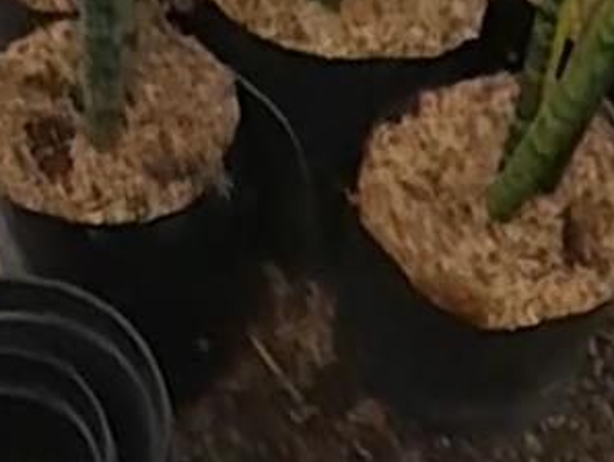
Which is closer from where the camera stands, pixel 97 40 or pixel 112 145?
pixel 97 40

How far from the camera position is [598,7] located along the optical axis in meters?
0.53

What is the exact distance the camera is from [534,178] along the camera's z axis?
0.64 metres

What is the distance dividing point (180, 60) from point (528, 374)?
0.26 metres

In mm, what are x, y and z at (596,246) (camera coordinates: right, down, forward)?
(145, 8, 663)

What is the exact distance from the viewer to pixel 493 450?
0.76 m

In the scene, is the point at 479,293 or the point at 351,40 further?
the point at 351,40

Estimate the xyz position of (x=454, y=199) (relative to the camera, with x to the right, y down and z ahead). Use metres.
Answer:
(0.076, -0.016, 0.683)

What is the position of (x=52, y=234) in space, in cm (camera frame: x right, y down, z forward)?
(-14.4, 0.2, 75.5)

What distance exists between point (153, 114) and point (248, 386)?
180 millimetres

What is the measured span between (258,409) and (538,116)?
26.7 cm

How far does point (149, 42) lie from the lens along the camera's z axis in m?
0.72

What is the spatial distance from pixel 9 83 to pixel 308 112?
0.526ft

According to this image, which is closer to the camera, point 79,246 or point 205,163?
point 205,163

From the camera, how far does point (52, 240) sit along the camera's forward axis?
0.76 meters

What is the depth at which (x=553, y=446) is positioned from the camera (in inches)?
30.14

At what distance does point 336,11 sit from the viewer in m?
0.74

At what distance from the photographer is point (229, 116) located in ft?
2.34

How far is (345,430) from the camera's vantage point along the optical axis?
0.75m

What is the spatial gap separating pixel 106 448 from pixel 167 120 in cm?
18.7

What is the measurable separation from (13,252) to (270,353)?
0.17m
